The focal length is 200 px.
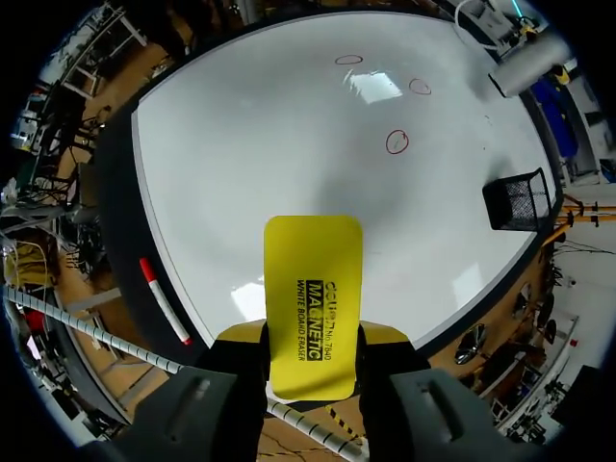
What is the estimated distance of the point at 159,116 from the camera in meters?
0.214

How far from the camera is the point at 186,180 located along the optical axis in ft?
0.724

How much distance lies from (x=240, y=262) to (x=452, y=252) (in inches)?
10.95

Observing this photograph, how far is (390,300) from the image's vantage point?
0.762ft

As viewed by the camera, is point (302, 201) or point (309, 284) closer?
point (309, 284)

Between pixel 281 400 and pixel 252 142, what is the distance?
0.374m

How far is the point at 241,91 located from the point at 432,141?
0.274 m

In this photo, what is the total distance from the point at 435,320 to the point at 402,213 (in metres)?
0.165

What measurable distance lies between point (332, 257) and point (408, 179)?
0.192 m

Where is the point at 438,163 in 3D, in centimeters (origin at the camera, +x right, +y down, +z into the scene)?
(17.1, -9.9, 22.5)

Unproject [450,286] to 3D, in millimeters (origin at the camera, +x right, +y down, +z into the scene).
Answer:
(196, 72, 233)

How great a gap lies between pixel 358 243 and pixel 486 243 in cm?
28.8

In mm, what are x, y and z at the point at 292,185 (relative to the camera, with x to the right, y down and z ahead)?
(-23, -57, 224)

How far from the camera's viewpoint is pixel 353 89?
219 mm

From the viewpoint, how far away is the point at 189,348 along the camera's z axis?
23.4 centimetres

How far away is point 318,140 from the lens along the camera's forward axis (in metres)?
0.222

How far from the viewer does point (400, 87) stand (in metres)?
0.220

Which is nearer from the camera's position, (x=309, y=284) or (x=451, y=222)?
(x=309, y=284)

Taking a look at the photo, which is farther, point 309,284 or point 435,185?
point 435,185

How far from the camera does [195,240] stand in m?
0.224

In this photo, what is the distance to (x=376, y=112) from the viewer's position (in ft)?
0.726
